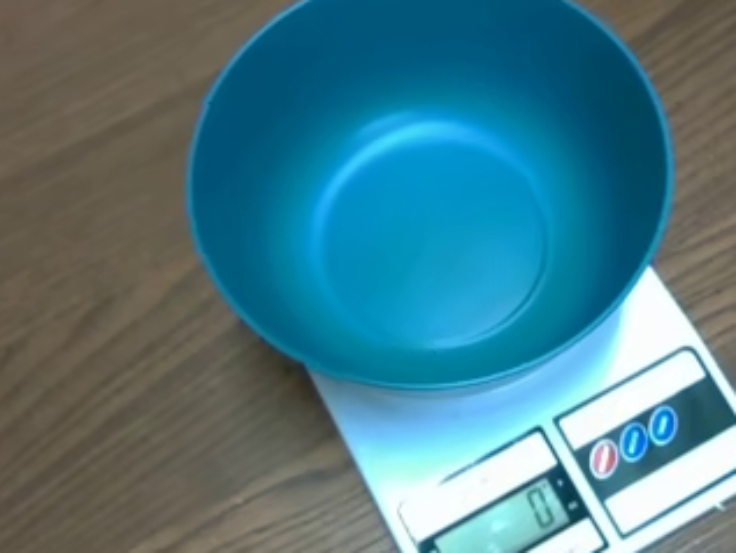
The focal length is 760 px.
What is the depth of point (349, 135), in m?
0.323
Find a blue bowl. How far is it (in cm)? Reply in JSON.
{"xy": [435, 156], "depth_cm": 33.0}
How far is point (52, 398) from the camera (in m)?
0.346
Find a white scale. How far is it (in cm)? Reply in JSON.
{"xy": [537, 475], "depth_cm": 30.7}
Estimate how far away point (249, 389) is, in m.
0.343
